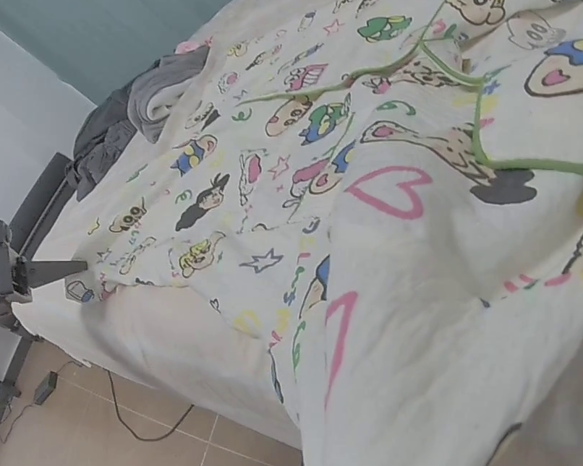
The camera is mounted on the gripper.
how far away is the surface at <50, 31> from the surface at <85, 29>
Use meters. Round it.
roughly 0.3 m
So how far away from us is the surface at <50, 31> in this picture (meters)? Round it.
roughly 2.1 m
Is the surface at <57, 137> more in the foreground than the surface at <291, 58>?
no
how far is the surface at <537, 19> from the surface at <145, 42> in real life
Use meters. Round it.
roughly 2.3 m
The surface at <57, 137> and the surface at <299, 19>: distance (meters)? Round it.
roughly 2.5 m
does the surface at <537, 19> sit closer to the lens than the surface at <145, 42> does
yes
